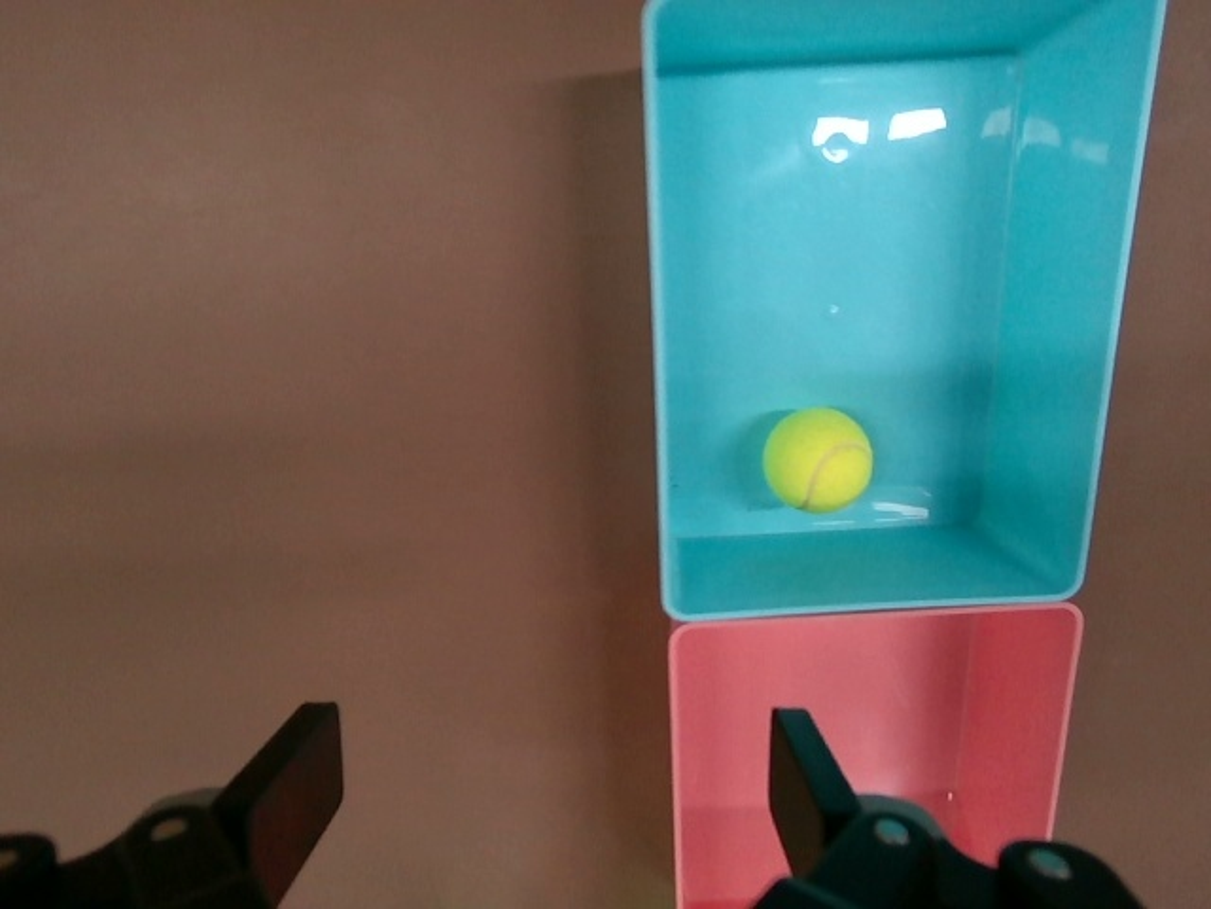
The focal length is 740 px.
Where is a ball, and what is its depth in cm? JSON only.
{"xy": [816, 457], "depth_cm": 43.7}
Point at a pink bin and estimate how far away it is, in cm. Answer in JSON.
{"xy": [701, 756], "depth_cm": 55.3}
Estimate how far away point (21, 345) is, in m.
0.467
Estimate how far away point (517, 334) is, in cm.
47.0
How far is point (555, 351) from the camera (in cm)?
47.3
